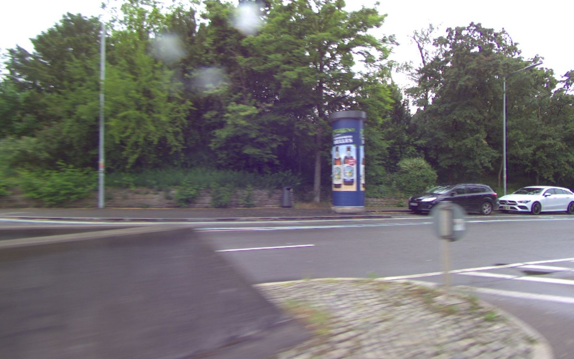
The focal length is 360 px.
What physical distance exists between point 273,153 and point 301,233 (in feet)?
29.8

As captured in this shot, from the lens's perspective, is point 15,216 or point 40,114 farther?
point 40,114

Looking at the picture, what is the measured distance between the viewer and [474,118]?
77.5 feet

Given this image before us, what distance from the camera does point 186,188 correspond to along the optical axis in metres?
15.6

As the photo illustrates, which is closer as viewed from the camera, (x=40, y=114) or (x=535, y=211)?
(x=40, y=114)

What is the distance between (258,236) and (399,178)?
563 inches

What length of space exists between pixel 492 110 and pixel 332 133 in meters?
15.8

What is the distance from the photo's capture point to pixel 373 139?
1834cm

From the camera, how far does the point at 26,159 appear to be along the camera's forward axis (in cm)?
1503

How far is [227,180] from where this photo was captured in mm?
17329

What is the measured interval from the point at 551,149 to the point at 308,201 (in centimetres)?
1948

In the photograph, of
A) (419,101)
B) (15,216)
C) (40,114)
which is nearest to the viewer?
(15,216)

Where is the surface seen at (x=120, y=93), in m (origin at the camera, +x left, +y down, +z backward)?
(6.96, -3.45, -14.70)

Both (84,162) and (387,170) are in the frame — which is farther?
(387,170)

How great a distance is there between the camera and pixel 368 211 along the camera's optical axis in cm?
1515

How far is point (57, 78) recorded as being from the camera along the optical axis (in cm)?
1703

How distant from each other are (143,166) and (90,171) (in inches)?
105

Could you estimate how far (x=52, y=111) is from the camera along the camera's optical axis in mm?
15215

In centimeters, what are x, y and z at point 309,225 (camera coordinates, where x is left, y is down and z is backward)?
(-68, 136, -1098)

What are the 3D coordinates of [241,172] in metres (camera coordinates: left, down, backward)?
(2.24, -0.34, -17.43)

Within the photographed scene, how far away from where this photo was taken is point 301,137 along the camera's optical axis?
20.2 m

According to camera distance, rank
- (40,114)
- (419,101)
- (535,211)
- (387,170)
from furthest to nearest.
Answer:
(419,101)
(387,170)
(535,211)
(40,114)

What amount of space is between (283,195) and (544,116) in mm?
23078
